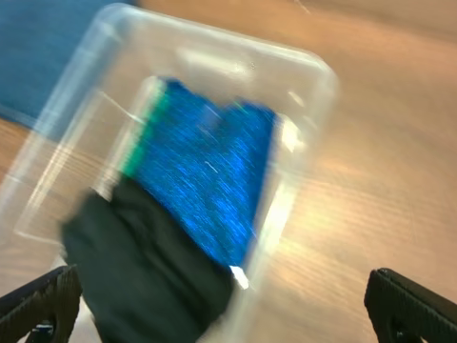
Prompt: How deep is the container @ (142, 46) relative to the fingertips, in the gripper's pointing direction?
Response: 371 mm

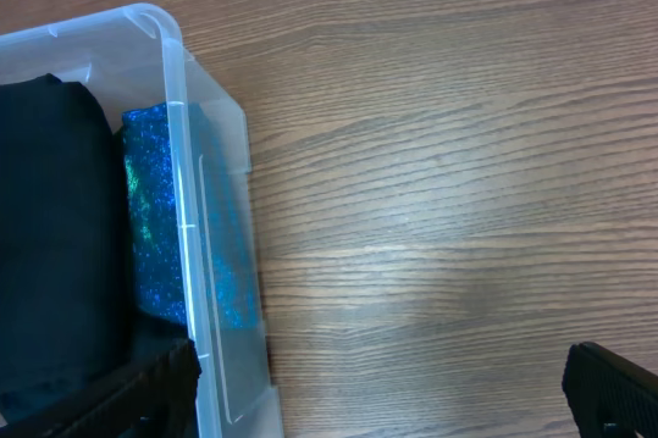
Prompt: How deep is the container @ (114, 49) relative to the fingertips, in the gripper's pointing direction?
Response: 241 mm

